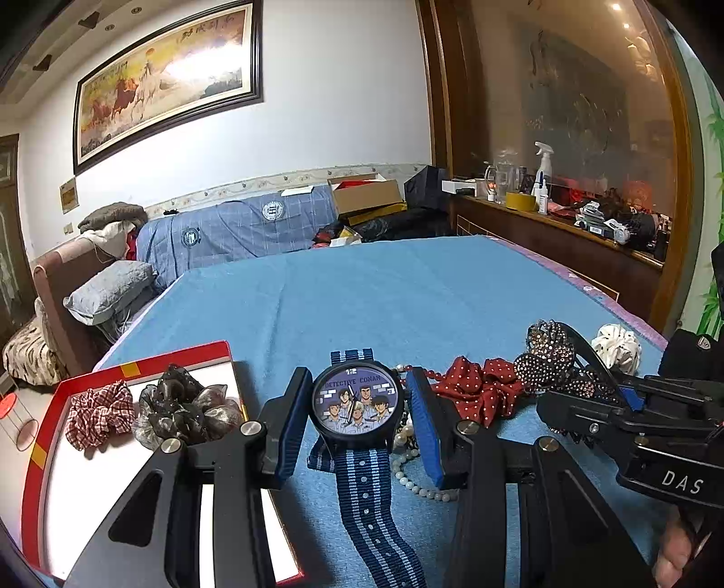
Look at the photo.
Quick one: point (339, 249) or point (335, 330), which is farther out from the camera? Between point (335, 330) and point (339, 249), the more distant from the lens is point (339, 249).
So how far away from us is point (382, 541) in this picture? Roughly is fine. The depth at point (382, 541) is 7 centimetres.
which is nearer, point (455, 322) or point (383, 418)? Of point (455, 322) and point (383, 418), the one in front from the camera's view is point (383, 418).
